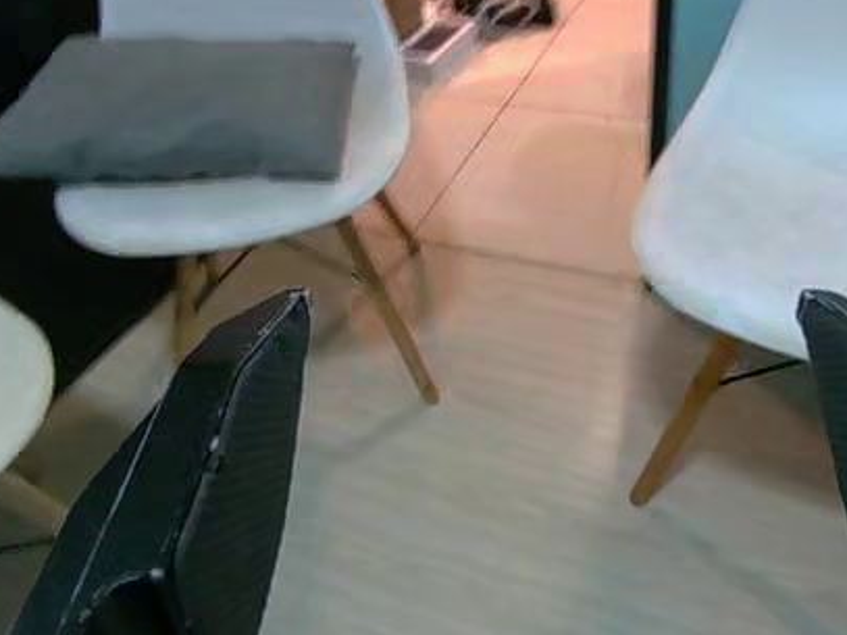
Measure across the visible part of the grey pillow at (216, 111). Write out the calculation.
Actual size ≈ 37.0 cm
Endpoints: (10, 107), (347, 114)
Size in the image = √((347 − 10)² + (114 − 107)²) = 337 px
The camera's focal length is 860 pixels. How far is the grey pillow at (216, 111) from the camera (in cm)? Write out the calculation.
Depth = focal length × actual size / size in the image = 860 × 37.0 / 337 = 94.4 cm
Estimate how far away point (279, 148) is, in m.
0.917
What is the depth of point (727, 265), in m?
0.762
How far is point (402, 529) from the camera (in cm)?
101.8
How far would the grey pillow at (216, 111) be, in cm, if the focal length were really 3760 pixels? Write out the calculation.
Depth = focal length × actual size / size in the image = 3760 × 37.0 / 337 = 412.8 cm
